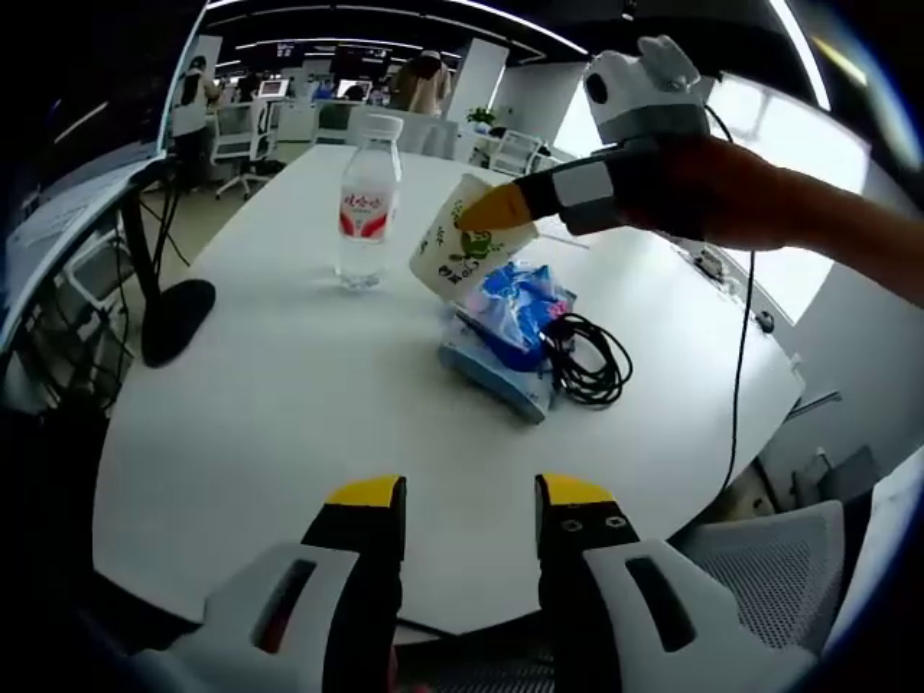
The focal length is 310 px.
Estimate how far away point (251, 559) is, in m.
0.11
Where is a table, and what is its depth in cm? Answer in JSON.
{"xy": [275, 404], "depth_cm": 18.2}
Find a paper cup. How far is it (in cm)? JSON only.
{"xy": [459, 249], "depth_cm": 19.2}
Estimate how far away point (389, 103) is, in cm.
211.2
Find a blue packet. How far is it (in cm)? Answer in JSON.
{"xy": [506, 325], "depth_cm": 27.1}
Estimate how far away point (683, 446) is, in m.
0.27
